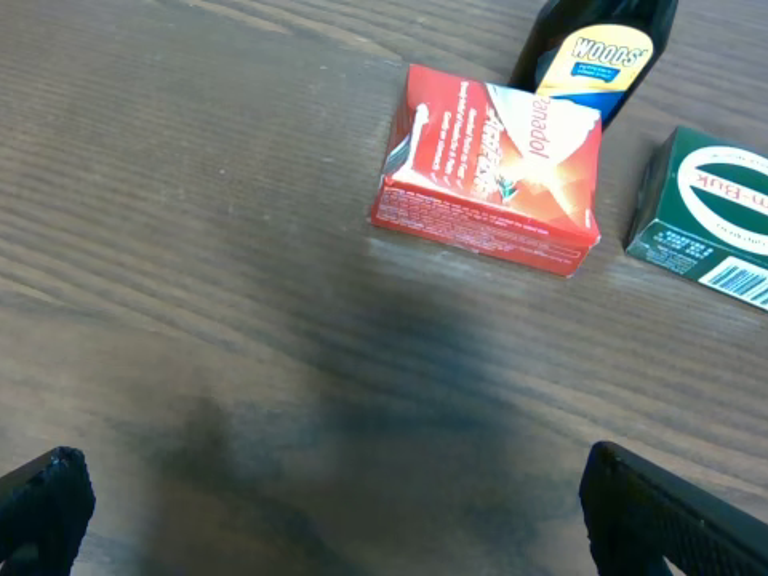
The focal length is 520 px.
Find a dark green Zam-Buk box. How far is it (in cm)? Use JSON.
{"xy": [727, 226], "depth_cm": 20.5}
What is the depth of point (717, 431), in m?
0.190
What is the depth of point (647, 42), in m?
0.200
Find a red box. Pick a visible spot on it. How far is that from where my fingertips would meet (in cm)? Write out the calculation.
Where the fingertips would meet: at (318, 473), depth ≈ 9.5 cm
Red box: at (488, 175), depth ≈ 20.0 cm
Ahead = object depth - fingertip depth = 20.0 - 9.5 = 10.5 cm
Right of the fingertips ≈ 6.4 cm
Down from the fingertips ≈ -7.8 cm
Distance = sqrt(ahead^2 + right^2 + down^2) = sqrt(10.5^2 + 6.4^2 + (-7.8)^2) = 14.6 cm
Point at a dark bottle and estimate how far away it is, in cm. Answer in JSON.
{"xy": [599, 39], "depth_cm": 20.1}
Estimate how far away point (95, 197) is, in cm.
22.1
